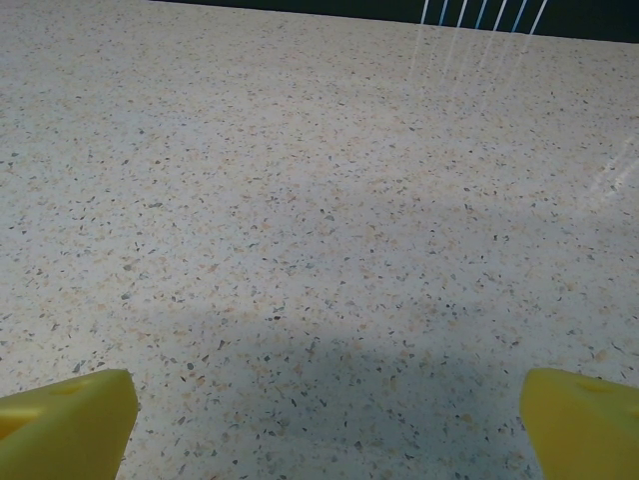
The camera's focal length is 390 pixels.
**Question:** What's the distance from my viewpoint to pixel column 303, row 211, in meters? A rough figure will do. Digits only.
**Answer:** 0.23

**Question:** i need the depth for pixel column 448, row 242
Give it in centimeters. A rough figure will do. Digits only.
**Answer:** 22

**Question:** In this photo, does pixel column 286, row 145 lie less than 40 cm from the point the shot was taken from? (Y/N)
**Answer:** Y

